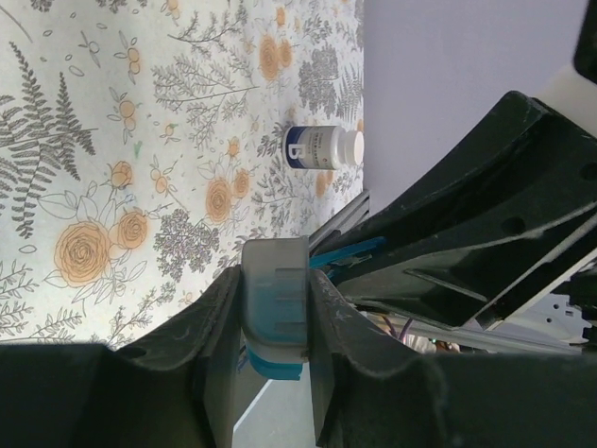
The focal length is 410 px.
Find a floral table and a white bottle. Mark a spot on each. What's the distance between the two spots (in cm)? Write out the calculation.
Floral table: at (20, 136), depth ≈ 21.0 cm
White bottle: at (321, 148), depth ≈ 45.8 cm
Gap across the image ≈ 18.7 cm
Depth gap = 45.8 − 21.0 = 24.8 cm
Straight-line distance = √(gap across the image² + depth gap²) = √(18.7² + 24.8²) = 31.1 cm
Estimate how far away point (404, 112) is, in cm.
77.9
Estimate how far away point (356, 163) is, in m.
0.461
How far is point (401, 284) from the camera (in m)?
0.178
